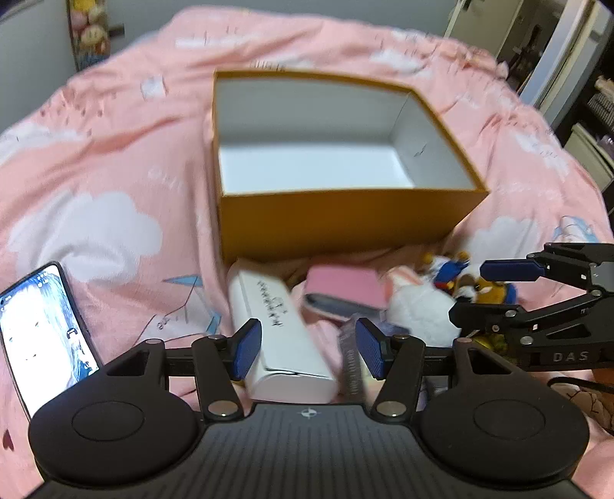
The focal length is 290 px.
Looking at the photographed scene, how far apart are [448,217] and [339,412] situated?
0.314 metres

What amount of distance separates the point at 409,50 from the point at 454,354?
3.351 feet

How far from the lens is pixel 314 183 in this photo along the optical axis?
1.231ft

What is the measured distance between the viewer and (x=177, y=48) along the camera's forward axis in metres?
0.469

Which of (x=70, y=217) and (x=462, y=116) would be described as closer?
(x=70, y=217)

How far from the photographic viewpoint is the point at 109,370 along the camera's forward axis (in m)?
0.066

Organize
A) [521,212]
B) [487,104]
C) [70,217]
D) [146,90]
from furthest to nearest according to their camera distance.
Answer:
[487,104] → [146,90] → [521,212] → [70,217]

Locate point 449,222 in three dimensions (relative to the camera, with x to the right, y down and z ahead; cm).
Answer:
(17.8, -4.4, 32.6)

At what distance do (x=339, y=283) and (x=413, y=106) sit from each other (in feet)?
1.018

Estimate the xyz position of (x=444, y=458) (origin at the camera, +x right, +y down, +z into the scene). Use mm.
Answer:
(27, 39, 41)

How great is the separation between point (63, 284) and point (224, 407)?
0.174 meters

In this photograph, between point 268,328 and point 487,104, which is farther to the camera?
point 487,104

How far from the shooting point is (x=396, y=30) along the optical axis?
0.940m

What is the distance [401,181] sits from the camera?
0.413 m

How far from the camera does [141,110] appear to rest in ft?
1.102

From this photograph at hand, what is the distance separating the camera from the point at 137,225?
7.94 inches

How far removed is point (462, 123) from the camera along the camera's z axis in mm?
456

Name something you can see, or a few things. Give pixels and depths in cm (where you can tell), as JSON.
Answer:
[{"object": "lit phone", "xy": [42, 329]}, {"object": "white plush", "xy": [418, 311], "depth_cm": 25.1}, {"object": "open orange box", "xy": [345, 218], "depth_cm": 26.3}, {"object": "small duck plush", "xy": [445, 268], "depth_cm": 30.5}, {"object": "pink case", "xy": [345, 286], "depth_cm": 24.8}, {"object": "doorway", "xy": [537, 46]}]
